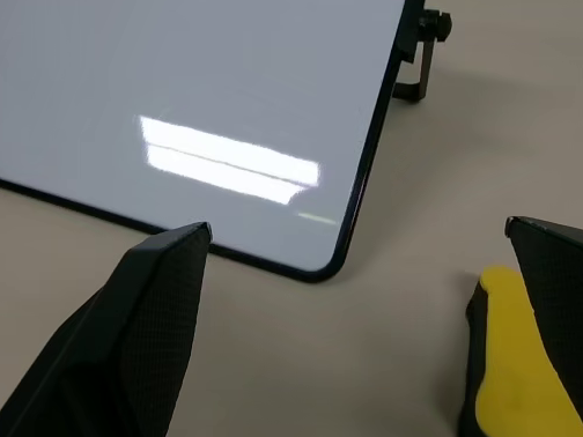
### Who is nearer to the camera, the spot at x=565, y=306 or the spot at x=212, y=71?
The spot at x=565, y=306

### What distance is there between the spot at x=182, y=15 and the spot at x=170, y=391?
About 0.188 m

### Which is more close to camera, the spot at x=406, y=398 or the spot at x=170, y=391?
The spot at x=170, y=391

